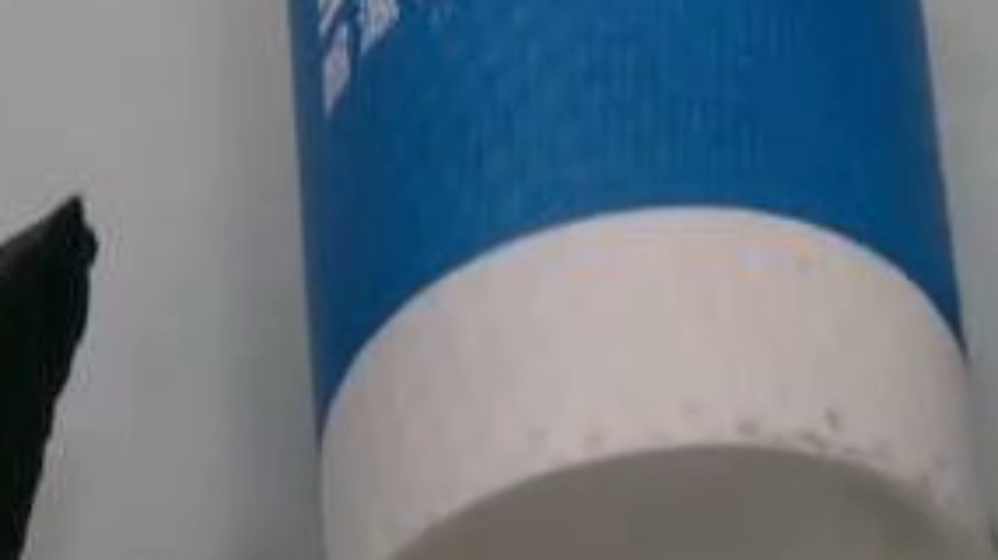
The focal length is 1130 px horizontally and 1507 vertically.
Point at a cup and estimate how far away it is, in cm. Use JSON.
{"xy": [618, 50], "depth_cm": 9.0}
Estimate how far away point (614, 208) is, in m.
0.087
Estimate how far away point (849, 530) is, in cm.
9.1
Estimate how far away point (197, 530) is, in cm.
13.7
